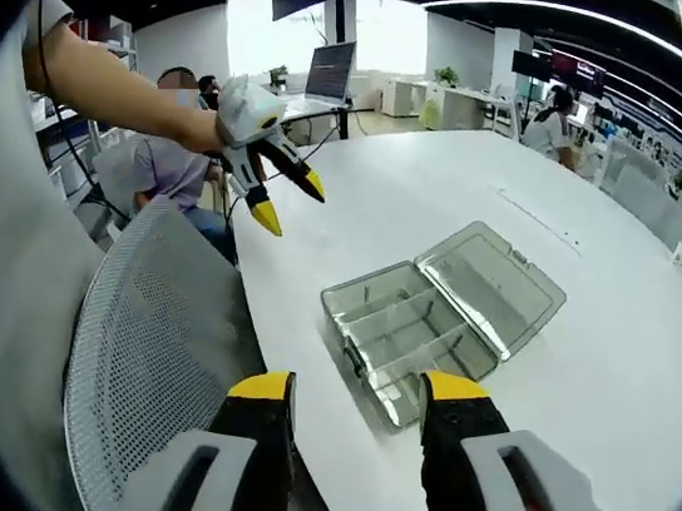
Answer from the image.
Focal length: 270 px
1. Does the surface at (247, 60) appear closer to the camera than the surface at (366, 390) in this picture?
no
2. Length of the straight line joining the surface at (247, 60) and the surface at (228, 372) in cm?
428.8 cm
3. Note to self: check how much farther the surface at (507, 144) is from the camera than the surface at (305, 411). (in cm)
69.2 cm
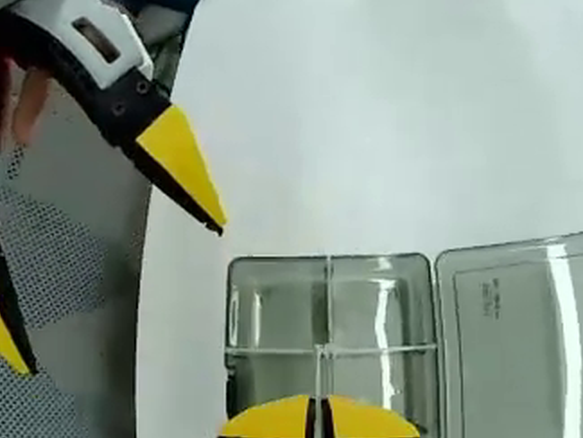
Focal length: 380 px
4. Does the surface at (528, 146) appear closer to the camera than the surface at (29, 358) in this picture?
no
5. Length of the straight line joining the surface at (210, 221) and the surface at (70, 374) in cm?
20.1 cm
